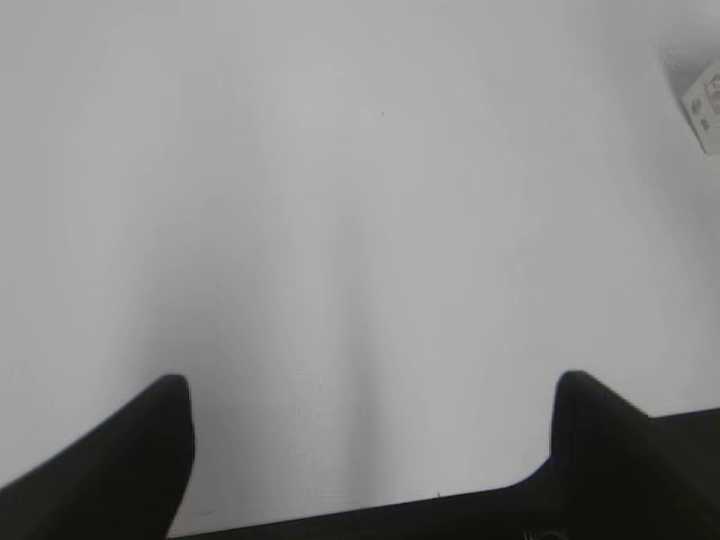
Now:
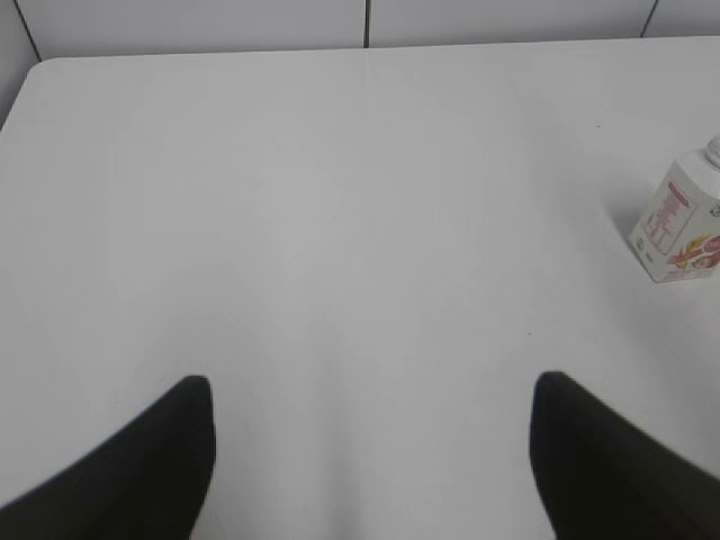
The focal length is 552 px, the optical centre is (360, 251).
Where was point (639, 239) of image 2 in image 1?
[696, 100]
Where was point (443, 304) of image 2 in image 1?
[461, 180]
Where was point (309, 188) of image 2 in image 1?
[307, 30]
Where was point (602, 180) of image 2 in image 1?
[660, 22]
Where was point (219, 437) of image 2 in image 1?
[214, 327]
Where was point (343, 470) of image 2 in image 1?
[346, 365]
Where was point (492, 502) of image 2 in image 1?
[501, 399]
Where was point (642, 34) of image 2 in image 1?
out of view
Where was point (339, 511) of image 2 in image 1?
[341, 406]
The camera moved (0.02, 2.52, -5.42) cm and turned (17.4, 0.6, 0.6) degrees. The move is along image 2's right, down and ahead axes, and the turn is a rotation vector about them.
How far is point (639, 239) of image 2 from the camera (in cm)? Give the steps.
Same point in image 1: (696, 100)
Lens distortion: small
With the camera's turn undone = (696, 100) rotated by (-17.4, -0.6, -0.6) degrees = (676, 268)
Disparity in x = 676 - 639 = 37 px
Pixels from centre = 676 - 360 = 316 px
Depth = (focal length * move right - pixels from centre * move ahead) / disparity = (552 * 0.02 - 316 * (-5.42)) / 37 = (11.04 - (-1712.72)) / 37 = 1723.76 / 37 = 46.6 cm
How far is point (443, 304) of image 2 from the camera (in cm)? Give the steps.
Same point in image 1: (461, 180)
Lens distortion: small
With the camera's turn undone = (461, 180) rotated by (-17.4, -0.6, -0.6) degrees = (456, 348)
Disparity in y = 348 - 304 = 44 px
Pixels from centre = 348 - 251 = 97 px
Depth = (focal length * move down - pixels from centre * move ahead) / disparity = (552 * 2.52 - 97 * (-5.42)) / 44 = (1391.04 - (-525.74)) / 44 = 1916.78 / 44 = 43.6 cm
